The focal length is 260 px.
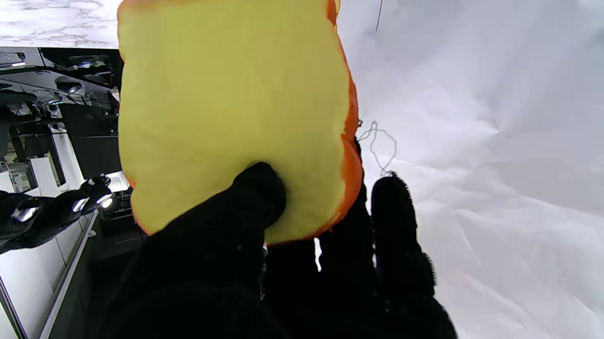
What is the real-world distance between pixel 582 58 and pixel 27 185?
235.99 inches

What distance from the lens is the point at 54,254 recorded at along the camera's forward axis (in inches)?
147.31

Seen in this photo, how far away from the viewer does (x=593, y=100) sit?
45.2 cm

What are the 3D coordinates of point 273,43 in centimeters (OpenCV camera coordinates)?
(-1.0, -6.0, 11.2)

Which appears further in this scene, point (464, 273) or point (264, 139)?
point (464, 273)

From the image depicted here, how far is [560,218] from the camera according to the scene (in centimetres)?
47.9

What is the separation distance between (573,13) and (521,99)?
164 mm

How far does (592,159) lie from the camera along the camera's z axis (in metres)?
0.447

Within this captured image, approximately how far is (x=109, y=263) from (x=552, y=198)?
673.9 cm

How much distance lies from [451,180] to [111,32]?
3.064ft

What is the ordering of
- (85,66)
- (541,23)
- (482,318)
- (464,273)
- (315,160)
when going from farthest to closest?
(85,66) → (464,273) → (482,318) → (541,23) → (315,160)

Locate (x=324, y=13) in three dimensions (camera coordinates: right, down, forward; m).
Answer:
(0.012, -0.073, 0.113)

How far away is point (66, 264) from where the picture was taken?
4164 millimetres

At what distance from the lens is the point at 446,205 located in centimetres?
69.5

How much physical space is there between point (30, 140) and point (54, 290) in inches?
97.36

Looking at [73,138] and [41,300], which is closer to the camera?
[73,138]

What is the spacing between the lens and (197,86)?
0.114 m

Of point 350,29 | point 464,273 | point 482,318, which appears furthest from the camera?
point 350,29

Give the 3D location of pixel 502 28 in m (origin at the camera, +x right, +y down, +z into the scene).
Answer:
(0.436, -0.321, 0.538)

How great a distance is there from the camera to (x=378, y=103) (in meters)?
0.742

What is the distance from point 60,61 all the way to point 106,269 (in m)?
5.617

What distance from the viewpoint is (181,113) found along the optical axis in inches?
4.52

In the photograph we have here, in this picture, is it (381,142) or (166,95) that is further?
(381,142)
